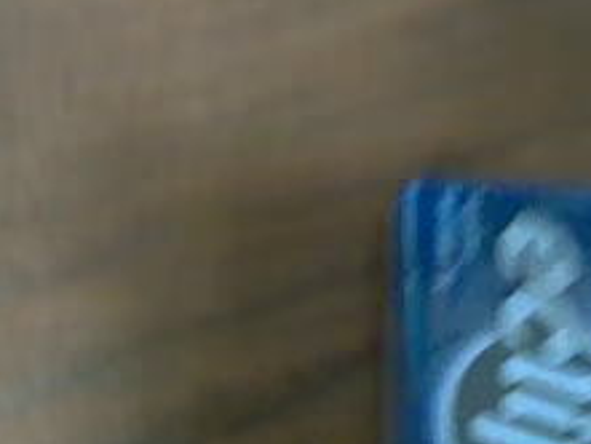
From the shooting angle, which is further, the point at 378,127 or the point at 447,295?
the point at 378,127

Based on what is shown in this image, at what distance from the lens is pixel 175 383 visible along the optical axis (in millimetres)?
145

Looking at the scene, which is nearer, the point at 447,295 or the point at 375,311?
the point at 447,295

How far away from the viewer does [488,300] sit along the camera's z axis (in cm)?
12.6

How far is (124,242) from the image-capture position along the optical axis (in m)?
0.152

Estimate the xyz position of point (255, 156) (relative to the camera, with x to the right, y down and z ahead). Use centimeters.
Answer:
(-0.6, -1.1, 15.6)

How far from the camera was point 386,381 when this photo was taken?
0.145 m

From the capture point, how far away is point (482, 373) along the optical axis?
0.404 ft

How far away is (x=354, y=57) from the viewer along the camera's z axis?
0.531 ft

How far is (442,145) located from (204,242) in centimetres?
4.6

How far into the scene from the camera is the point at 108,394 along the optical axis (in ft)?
0.475

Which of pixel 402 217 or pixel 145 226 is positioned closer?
pixel 402 217

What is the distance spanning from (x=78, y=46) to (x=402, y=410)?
86 mm

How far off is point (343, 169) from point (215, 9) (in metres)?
0.037

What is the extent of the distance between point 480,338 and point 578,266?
1.9cm

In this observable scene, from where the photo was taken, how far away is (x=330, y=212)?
154 millimetres

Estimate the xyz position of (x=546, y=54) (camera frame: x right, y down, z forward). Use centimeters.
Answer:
(4.8, -3.1, 16.3)

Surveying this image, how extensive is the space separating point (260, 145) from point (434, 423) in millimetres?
61

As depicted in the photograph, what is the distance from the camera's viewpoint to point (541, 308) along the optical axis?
12.5 cm

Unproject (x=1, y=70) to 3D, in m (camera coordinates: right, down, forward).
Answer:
(-0.049, -0.025, 0.160)
